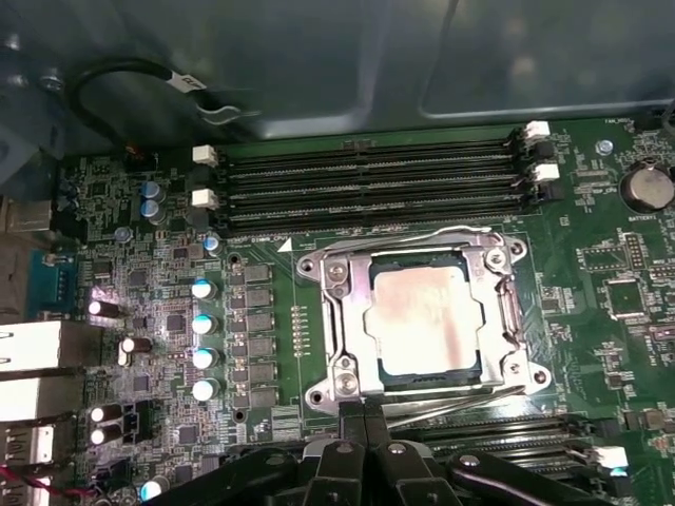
**Question:** How much distance lies between the surface at (342, 19) and the surface at (190, 155), point to point in centimeters? No need to be exact.
**Answer:** 10

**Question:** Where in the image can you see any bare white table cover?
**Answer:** bare white table cover not found

**Question:** Which of the cpu cover near (358, 316) or the surface at (244, 43) is the shorter distance from the camera?
**Answer:** surface at (244, 43)

**Question:** Give the depth of the thin silver locking lever near (470, 404) relative to the camera. (in centimeters) No need to be exact.
**Answer:** 17

